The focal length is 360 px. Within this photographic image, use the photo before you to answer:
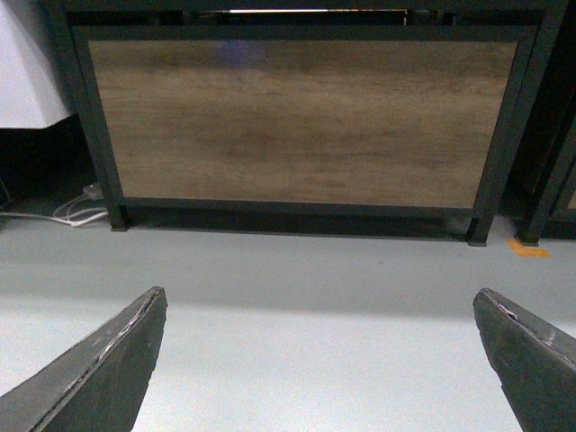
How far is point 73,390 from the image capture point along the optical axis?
0.064 metres

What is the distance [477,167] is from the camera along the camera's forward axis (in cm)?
90.2

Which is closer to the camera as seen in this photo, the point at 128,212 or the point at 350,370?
the point at 350,370

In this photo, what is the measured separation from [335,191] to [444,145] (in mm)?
292

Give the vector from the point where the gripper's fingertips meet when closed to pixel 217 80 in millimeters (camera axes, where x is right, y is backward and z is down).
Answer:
(-171, -730, -348)

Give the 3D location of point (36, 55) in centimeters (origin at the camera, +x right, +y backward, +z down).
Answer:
(-59.7, -84.4, -39.3)

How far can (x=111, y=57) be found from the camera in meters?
0.822

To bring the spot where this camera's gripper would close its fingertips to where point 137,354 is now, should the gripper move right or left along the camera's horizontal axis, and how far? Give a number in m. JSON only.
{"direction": "left", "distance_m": 0.043}

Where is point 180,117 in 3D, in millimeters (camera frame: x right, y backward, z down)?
(-266, -885, -255)

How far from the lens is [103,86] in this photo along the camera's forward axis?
86.0 cm

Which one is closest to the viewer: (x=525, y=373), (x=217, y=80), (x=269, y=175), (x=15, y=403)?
(x=15, y=403)

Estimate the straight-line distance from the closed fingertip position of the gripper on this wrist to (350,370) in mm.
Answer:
637

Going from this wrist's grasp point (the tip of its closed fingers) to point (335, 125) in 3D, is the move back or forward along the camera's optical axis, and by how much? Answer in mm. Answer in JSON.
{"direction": "forward", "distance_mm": 768}

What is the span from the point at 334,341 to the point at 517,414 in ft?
2.229

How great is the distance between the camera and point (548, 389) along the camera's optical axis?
0.247 feet

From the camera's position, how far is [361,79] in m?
0.807

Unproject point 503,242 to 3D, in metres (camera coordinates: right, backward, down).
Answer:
(0.610, -1.006, 0.063)

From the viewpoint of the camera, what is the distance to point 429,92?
813mm

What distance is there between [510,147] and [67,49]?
42.49 inches

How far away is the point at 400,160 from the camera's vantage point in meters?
0.906

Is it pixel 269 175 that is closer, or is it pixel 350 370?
pixel 350 370

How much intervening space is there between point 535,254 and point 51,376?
1151 millimetres

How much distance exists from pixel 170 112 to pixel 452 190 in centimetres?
74.8

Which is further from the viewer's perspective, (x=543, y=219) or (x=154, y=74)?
(x=543, y=219)

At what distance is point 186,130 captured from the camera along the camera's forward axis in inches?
35.50

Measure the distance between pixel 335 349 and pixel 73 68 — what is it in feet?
2.870

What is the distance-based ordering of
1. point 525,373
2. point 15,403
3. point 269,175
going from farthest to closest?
point 269,175
point 525,373
point 15,403
